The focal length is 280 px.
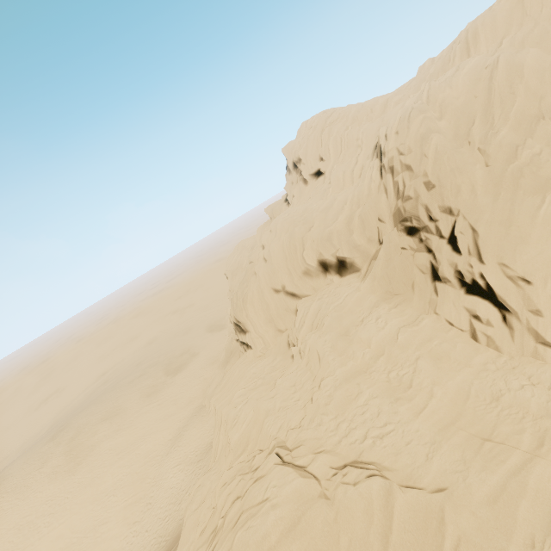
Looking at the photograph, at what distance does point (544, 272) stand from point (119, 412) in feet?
175

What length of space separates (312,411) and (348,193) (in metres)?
16.1

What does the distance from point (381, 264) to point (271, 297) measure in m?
9.94

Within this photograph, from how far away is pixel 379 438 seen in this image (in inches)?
440

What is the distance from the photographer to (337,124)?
92.8ft

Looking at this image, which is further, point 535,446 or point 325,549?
point 535,446

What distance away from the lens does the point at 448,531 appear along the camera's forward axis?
800 cm

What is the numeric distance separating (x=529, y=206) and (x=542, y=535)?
13411 millimetres

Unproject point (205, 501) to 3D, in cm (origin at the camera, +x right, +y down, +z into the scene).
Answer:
(-437, 1407, 1716)

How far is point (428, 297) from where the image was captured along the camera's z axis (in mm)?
17422

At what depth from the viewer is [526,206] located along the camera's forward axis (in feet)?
45.3

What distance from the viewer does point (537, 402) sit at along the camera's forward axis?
10836 millimetres

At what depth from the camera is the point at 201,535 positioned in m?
12.3

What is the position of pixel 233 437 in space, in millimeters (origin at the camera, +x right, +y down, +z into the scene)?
(-2496, 9701, 16469)

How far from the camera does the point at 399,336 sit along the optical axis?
50.1 ft

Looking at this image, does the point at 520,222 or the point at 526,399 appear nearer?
the point at 526,399

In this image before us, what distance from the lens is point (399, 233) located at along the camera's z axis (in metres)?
19.1

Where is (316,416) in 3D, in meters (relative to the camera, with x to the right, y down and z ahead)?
(1.99, 6.86, 13.42)

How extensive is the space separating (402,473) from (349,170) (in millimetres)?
21523

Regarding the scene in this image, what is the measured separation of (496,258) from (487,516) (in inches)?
423

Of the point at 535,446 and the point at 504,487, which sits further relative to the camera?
the point at 535,446

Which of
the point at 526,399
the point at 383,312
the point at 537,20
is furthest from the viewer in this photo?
the point at 537,20

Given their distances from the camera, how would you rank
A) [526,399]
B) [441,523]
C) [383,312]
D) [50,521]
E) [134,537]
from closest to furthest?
[441,523], [526,399], [383,312], [134,537], [50,521]
